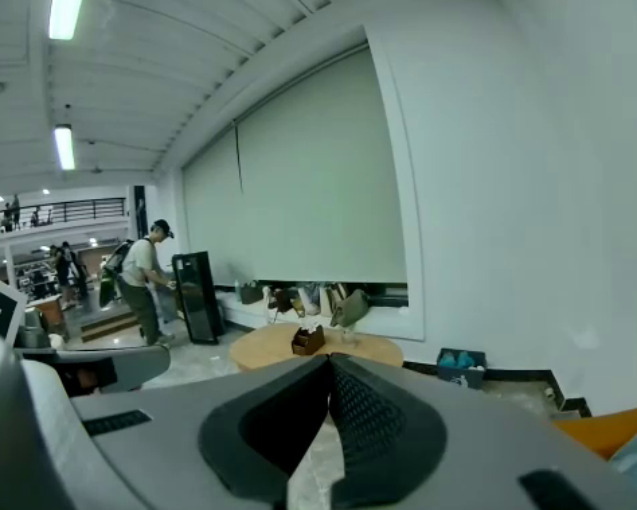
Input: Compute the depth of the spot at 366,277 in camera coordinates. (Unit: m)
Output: approximately 1.55 m
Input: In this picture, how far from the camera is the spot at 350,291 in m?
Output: approximately 1.71 m
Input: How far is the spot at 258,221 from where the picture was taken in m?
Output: approximately 2.14 m
